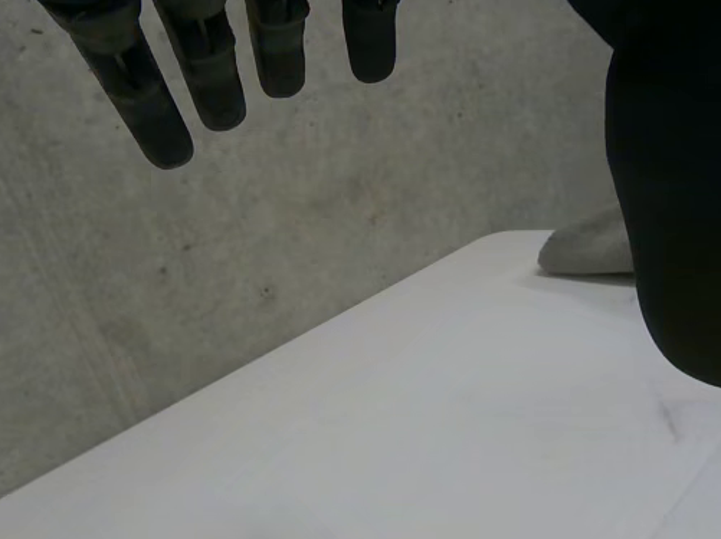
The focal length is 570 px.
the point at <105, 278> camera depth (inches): 25.2
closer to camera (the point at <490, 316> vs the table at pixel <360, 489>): table at pixel <360, 489>
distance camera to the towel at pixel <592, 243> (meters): 0.621
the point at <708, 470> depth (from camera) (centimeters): 31.5
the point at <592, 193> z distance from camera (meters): 1.187
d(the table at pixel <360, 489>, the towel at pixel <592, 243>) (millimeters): 388
